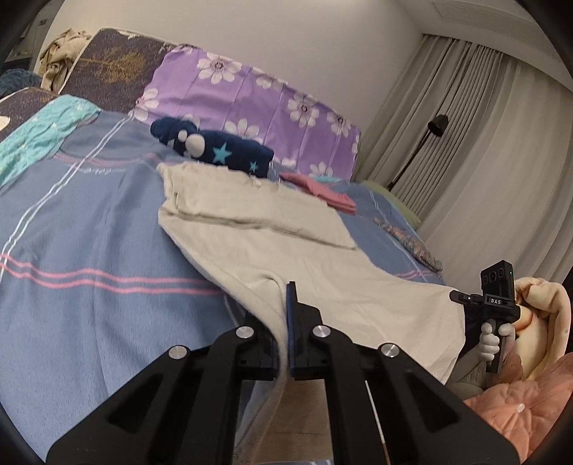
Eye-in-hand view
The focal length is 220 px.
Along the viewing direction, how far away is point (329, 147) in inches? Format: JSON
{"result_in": 54.2}
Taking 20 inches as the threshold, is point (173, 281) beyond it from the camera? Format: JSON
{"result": false}
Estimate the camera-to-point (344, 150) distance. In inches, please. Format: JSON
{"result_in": 56.9}
